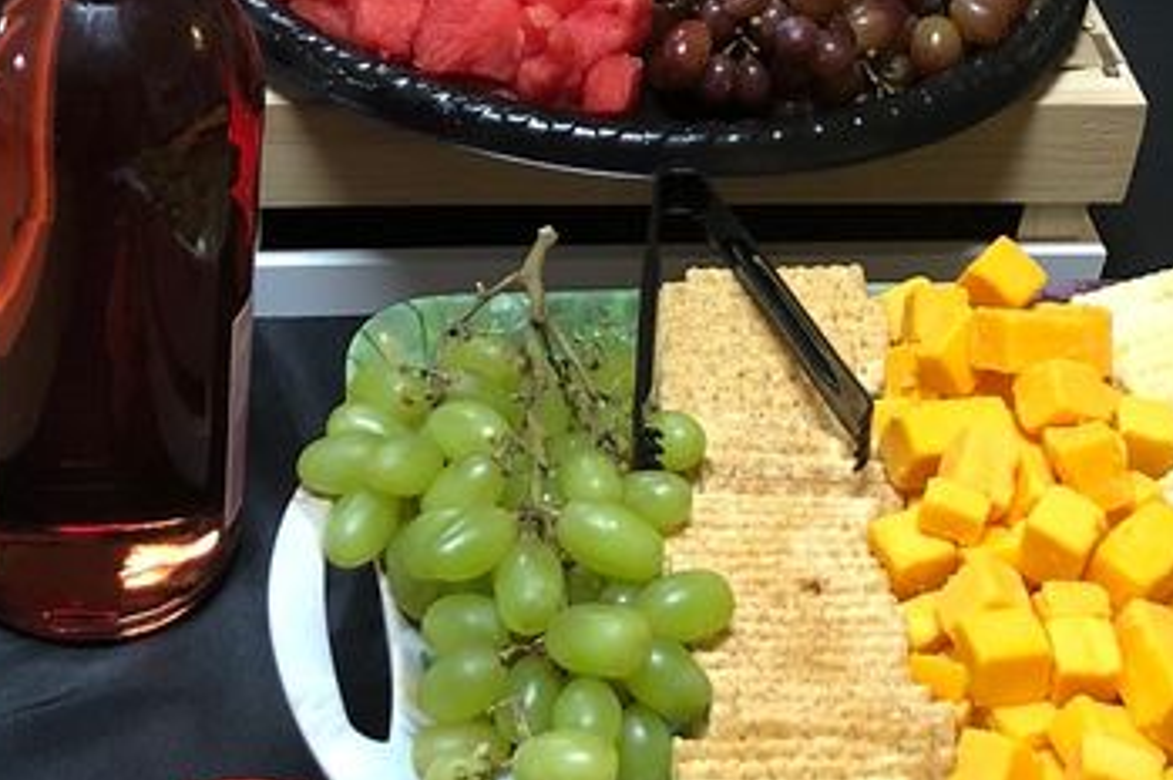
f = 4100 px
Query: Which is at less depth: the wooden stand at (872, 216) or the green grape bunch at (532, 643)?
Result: green grape bunch
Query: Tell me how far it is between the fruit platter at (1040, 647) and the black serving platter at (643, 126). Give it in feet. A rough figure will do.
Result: 1
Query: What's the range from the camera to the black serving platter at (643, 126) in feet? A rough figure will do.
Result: 5
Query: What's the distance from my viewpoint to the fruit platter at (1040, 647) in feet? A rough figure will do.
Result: 4
